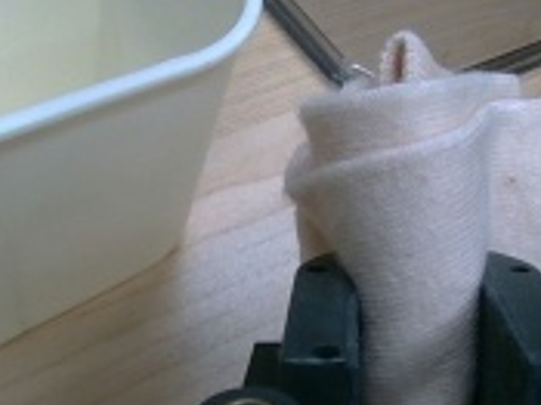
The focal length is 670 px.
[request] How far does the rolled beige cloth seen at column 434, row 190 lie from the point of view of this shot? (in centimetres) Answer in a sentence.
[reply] That's 8.5 cm.
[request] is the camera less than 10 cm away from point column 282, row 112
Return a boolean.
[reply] False
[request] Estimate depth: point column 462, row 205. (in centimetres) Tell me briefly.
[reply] Approximately 8.6 cm.
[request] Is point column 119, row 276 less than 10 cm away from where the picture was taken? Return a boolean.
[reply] False
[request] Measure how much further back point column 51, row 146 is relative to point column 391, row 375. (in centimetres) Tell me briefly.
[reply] Close to 2.1 cm.
